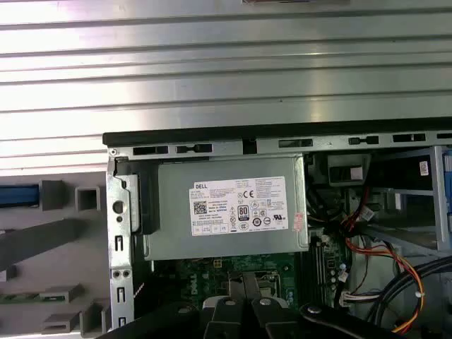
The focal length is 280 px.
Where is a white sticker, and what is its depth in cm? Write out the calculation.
Pixel: (241, 205)
Edges: (190, 209), (286, 202)
Apparent span = sqrt((286 - 190)**2 + (209 - 202)**2) = 96 px
True span ~ 7.7 cm
Distance = focal length * true span / apparent span = 280 * 7.7 / 96 = 22.5 cm
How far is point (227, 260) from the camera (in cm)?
35.8
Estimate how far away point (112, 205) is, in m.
0.206
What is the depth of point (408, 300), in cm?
37.6
